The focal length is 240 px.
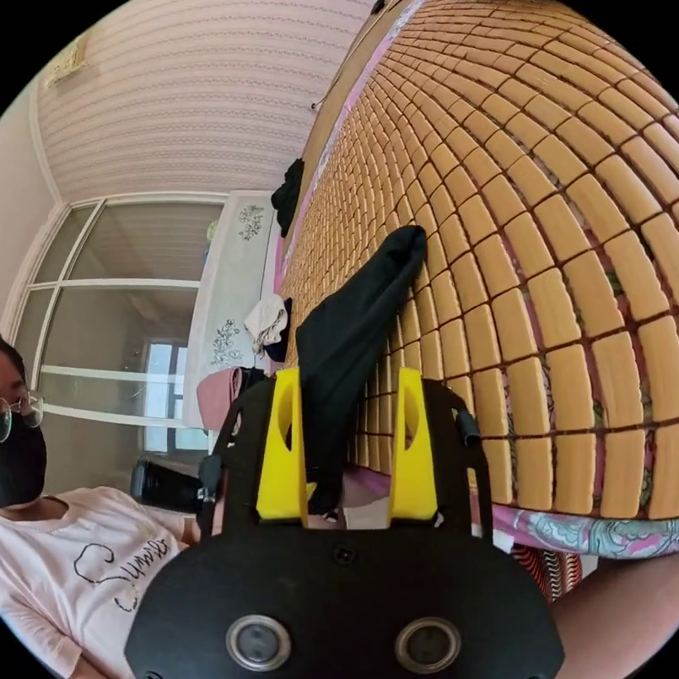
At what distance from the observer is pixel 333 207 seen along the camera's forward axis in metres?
0.509

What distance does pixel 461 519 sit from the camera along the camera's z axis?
1.93 inches

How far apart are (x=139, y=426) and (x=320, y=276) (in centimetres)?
166.3

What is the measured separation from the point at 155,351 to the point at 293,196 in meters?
1.402

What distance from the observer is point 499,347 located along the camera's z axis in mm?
121

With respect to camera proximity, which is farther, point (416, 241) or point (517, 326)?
point (416, 241)

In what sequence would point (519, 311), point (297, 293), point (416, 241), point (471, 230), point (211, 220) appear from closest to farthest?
point (519, 311)
point (471, 230)
point (416, 241)
point (297, 293)
point (211, 220)

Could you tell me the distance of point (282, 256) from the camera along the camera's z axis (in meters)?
1.492

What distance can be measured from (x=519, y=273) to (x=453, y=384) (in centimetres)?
8.5

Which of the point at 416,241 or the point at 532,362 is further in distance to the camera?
the point at 416,241

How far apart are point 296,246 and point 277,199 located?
873 millimetres

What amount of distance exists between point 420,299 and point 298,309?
0.587 metres

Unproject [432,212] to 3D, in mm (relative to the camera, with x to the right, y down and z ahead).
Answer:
(83, -117, 190)

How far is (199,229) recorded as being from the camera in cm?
192.6

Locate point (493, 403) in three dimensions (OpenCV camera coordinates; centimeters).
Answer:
(9.1, 3.6, 11.9)

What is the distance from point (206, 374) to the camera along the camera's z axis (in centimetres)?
128.9

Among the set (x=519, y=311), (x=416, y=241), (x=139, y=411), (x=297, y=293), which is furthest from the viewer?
(x=139, y=411)

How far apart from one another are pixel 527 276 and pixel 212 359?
1.509m

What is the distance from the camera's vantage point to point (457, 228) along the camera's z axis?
0.161 metres

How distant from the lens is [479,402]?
129 mm

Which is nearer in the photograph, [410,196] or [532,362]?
[532,362]

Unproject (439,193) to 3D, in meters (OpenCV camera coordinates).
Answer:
(0.088, -0.133, 0.182)

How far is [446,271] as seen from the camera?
170mm
